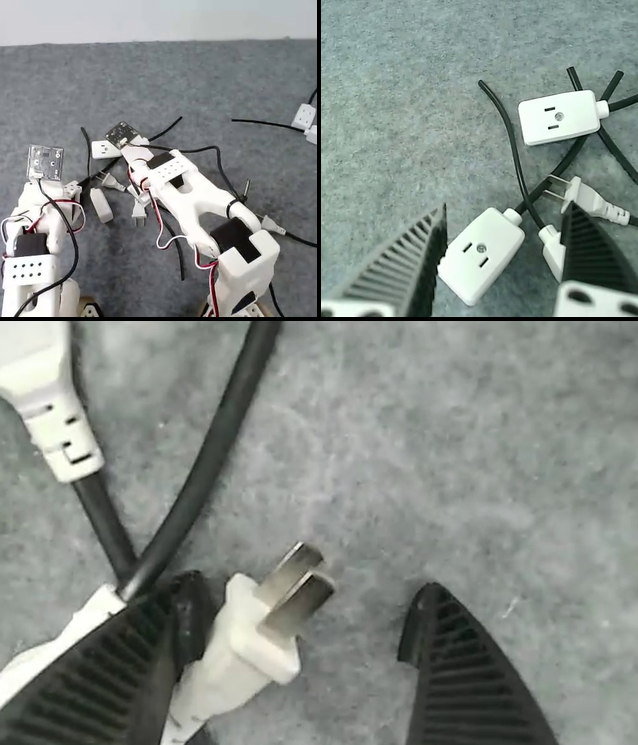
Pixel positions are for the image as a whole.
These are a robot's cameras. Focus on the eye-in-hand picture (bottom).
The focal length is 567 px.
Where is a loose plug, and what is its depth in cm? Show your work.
Pixel: (255, 649)
Endpoints: (207, 642), (291, 681)
Size in pixels = sqrt((291 - 207)^2 + (681 - 642)^2) = 93 px
Actual size: about 1.8 cm
Distance = focal length * actual size / size in pixels = 567 * 1.8 / 93 = 11.0 cm
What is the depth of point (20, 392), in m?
0.098
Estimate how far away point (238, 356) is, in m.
0.105
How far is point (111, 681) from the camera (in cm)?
9.1
